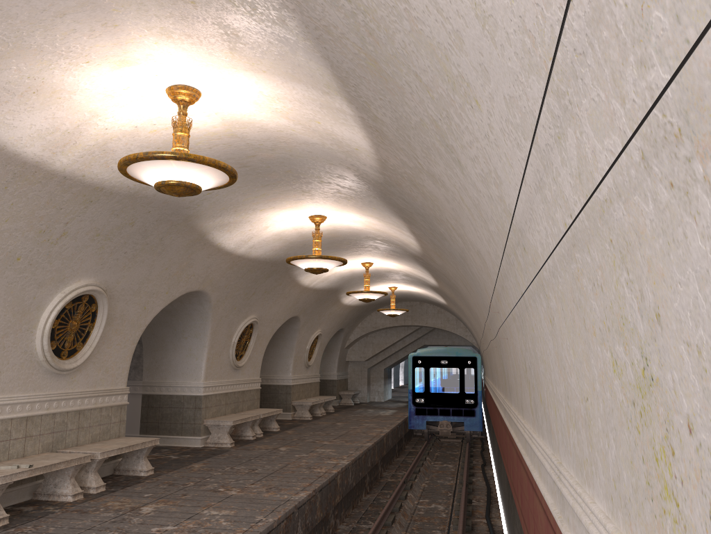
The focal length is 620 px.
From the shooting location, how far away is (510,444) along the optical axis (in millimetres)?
6658

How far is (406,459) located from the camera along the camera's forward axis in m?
17.2

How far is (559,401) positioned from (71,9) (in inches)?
157

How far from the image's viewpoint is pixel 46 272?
23.3 feet

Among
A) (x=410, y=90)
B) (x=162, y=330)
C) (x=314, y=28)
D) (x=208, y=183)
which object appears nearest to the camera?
(x=410, y=90)

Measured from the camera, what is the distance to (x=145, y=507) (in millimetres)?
6975

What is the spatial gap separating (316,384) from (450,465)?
5.58m

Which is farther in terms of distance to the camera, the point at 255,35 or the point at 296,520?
the point at 296,520

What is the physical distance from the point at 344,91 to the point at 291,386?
1438 cm

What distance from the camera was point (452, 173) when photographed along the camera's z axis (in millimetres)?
3646

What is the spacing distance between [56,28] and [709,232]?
4743mm

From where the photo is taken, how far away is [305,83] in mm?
4679

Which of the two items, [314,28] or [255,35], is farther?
[255,35]

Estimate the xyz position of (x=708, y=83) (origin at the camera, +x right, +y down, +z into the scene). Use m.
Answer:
(0.38, -0.20, 0.66)

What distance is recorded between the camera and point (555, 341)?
231 centimetres

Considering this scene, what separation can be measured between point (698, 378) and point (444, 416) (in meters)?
17.8

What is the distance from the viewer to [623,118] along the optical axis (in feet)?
3.08

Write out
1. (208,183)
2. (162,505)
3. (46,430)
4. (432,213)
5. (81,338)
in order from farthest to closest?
(81,338) → (46,430) → (162,505) → (432,213) → (208,183)

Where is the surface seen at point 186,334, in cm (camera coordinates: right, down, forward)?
(-332, 131, 1208)

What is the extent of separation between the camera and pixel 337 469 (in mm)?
9541

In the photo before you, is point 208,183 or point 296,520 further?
point 296,520

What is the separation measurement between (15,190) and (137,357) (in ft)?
22.8

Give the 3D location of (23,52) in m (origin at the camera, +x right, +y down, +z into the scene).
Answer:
(-2.46, -1.59, 4.57)
